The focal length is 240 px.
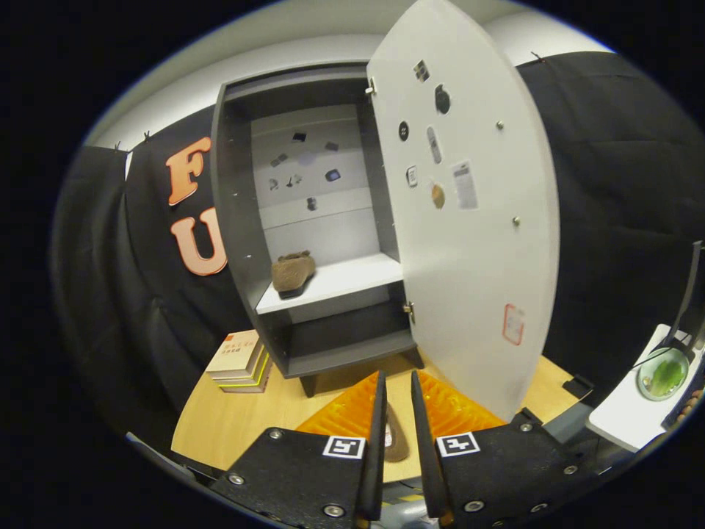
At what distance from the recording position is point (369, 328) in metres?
0.697

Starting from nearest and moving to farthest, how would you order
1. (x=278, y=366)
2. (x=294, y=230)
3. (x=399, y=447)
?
(x=399, y=447) → (x=278, y=366) → (x=294, y=230)

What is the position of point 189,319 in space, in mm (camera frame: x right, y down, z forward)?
(-672, 235, 786)

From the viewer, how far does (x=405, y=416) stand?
428 mm

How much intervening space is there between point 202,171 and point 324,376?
89.1 cm

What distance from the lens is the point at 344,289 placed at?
0.506 meters

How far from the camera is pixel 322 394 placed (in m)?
0.575

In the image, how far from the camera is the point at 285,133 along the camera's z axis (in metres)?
0.635

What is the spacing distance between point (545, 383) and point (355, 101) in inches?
41.59

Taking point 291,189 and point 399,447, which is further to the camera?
point 291,189

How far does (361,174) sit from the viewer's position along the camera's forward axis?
0.699m

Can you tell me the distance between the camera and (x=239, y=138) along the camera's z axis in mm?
513

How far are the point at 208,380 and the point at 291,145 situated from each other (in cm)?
95.7

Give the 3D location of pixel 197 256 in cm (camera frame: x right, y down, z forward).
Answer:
(-56.9, -4.1, 74.5)

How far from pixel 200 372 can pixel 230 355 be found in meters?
0.409

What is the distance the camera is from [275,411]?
20.51 inches

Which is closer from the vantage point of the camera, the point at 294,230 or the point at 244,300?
the point at 244,300

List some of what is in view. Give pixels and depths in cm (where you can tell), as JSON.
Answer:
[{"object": "wooden table", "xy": [232, 422], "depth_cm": 47.0}, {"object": "orange mat", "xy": [341, 417]}, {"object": "white shelf", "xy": [349, 282], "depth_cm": 53.8}, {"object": "white side table", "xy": [621, 418]}, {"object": "dark grey shoe cabinet", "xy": [237, 220], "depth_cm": 48.7}, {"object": "glass bowl", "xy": [663, 373]}]
